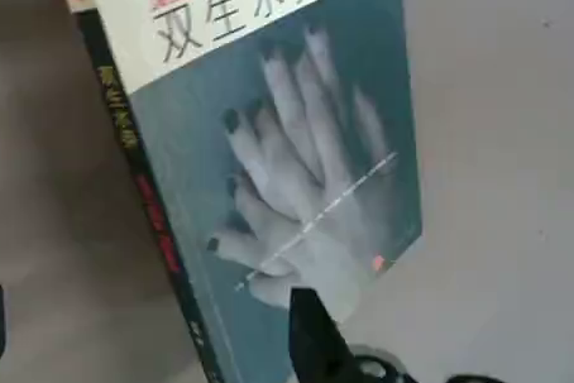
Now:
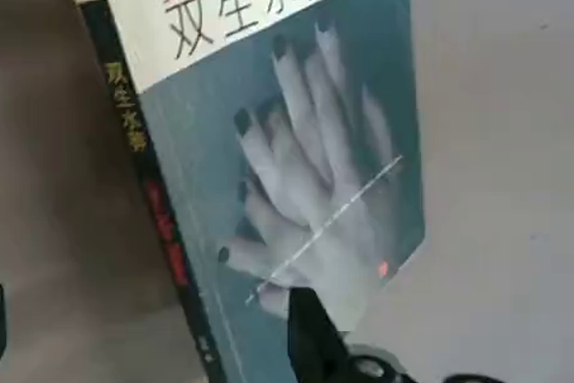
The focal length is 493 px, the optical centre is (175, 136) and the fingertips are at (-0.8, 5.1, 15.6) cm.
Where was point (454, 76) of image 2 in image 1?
[452, 74]
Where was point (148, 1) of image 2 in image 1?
[137, 10]
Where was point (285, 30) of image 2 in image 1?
[273, 34]
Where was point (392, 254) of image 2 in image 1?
[387, 248]
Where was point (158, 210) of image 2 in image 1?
[150, 203]
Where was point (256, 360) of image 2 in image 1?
[245, 344]
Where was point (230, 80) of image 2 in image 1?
[219, 81]
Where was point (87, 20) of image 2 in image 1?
[81, 28]
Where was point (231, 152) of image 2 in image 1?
[220, 149]
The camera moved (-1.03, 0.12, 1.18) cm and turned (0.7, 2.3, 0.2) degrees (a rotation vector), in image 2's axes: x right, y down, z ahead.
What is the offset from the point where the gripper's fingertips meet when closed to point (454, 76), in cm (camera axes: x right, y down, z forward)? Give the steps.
Match in image 1: (452, 74)
Lens distortion: small
Without the rotation = (452, 74) rotated by (-0.7, -2.3, -0.2) degrees = (426, 80)
Shift in x = 426 - 454 = -28 px
Pixels from centre = 426 - 175 = 251 px
Depth = (focal length × move right - pixels from centre × move ahead) / shift = (493 × (-1.03) - 251 × 1.18) / (-28) = (-507.79 - 296.18) / (-28) = -803.97 / (-28) = 28.7 cm
Right of the camera ≈ 16.4 cm
Down from the camera ≈ -3.5 cm
Offset = (right, down, depth) - fingertips = (16.4, -3.5, 28.7) - (-0.8, 5.1, 15.6) = (17.2, -8.6, 13.1) cm
Between the fingers? no
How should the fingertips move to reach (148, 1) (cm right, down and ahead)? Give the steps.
Match in image 1: (137, 10)
Lens distortion: small
Without the rotation = (137, 10) rotated by (-0.7, -2.3, -0.2) degrees = (117, 16)
Shift in x = 117 - 148 = -31 px
Pixels from centre = 117 - 175 = -58 px
Depth = (focal length × move right - pixels from centre × move ahead) / shift = (493 × (-1.03) - (-58) × 1.18) / (-31) = (-507.79 - (-68.44)) / (-31) = -439.35 / (-31) = 14.2 cm
Right of the camera = (x - centre x) × depth / focal length = (148 - 175) × 14.2 / 493 = -0.8 cm
Down from the camera = (y - centre y) × depth / focal length = (1 - 136) × 14.2 / 493 = -3.9 cm
Offset = (right, down, depth) - fingertips = (-0.8, -3.9, 14.2) - (-0.8, 5.1, 15.6) = (0.0, -9.0, -1.4) cm
Between the fingers? no
